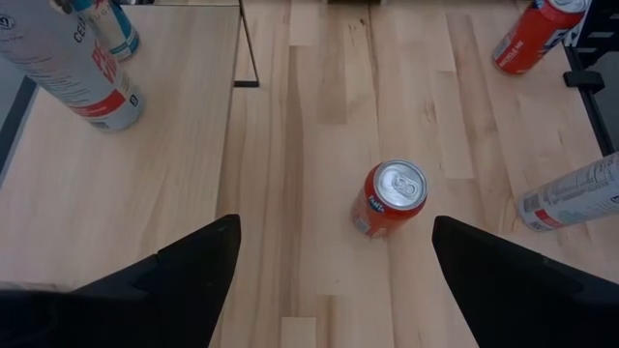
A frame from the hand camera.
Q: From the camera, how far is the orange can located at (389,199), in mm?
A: 310mm
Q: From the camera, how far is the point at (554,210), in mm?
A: 371mm
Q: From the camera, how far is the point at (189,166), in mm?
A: 291mm
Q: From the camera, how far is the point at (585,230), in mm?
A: 424mm
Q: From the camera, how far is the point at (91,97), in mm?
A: 256mm
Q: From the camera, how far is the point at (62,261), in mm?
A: 259mm
